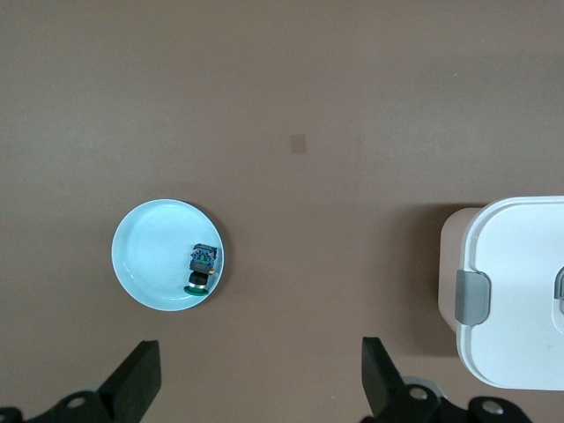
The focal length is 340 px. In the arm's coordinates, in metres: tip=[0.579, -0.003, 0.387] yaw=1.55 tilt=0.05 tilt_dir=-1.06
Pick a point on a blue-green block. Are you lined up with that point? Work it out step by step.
Blue-green block: pixel (201, 267)
Going straight down, the gripper lands at: (289, 225)
Error right in the image ≈ -0.140 m
Error up in the image ≈ -0.060 m
Image right, in the arm's axes = (cos(yaw), sin(yaw)) = (cos(1.55), sin(1.55)) = (0.021, 1.000)
Image up, in the arm's axes = (-sin(yaw), cos(yaw)) = (-1.000, 0.021)
Move = error right × image right + error up × image up = -0.140 × (0.021, 1.000) + (-0.060) × (-1.000, 0.021) = (0.057, -0.141) m
Target = tip + move = (0.579, -0.003) + (0.057, -0.141) = (0.636, -0.144) m
Distance to move = √(0.057² + (-0.141)²) = 0.152 m
Lined up (within 0.02 m)? 0.152 ≥ 0.02, so no
